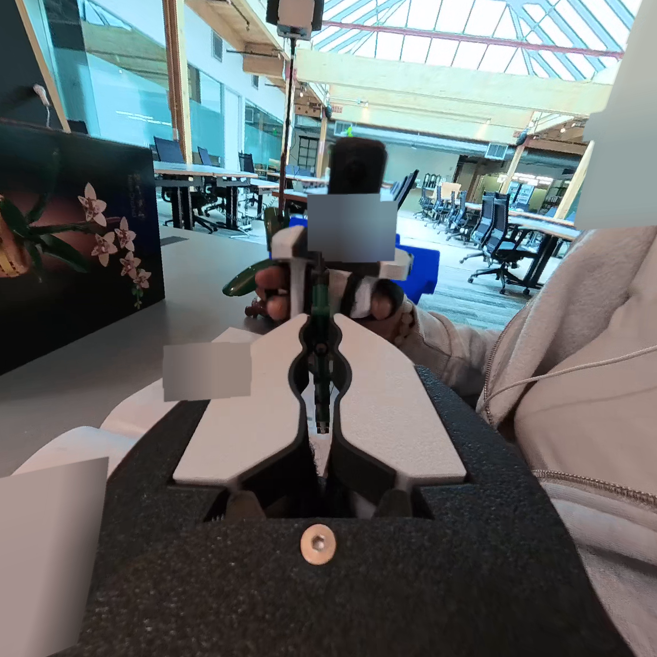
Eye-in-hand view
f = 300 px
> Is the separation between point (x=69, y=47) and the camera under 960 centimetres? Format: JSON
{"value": true}
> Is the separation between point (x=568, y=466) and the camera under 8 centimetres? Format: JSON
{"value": false}
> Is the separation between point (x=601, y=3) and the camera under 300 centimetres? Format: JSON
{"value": false}
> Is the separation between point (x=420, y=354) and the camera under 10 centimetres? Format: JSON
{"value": false}
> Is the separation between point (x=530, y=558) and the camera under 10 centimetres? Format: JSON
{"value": true}
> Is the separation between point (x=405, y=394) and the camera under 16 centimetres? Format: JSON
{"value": true}
